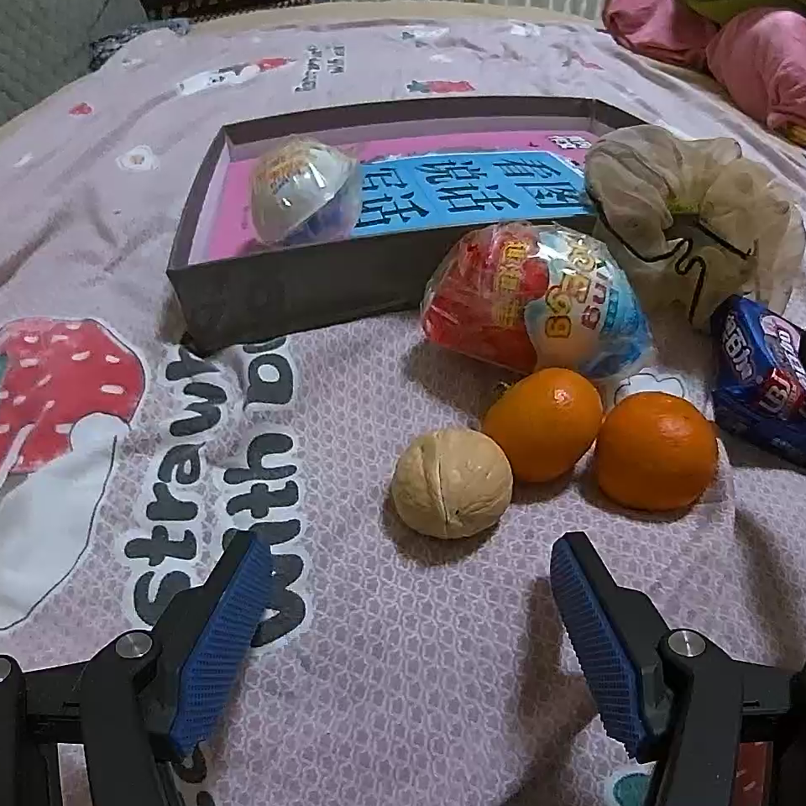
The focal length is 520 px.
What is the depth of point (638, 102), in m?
0.47
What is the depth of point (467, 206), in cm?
25.7
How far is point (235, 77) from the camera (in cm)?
50.9
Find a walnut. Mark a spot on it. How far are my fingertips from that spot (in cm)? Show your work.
Where the fingertips would meet: at (415, 539), depth ≈ 13.1 cm
Walnut: at (451, 482), depth ≈ 12.8 cm
Forward = object depth - fingertip depth = 12.8 - 13.1 = -0.3 cm
Right of the fingertips ≈ 0.9 cm
Down from the fingertips ≈ -1.5 cm
Total distance = √(forward² + right² + down²) = √((-0.3)² + 0.9² + (-1.5)²) = 1.8 cm
